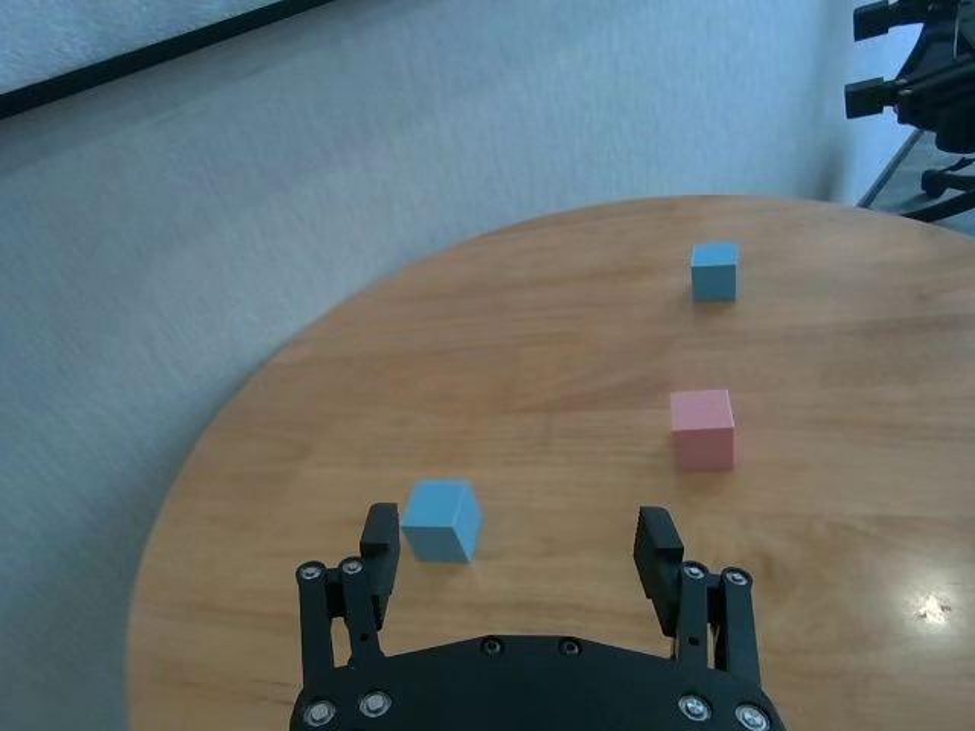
In the real world, the longest dimension of the blue block at (712, 259) is about four centimetres.
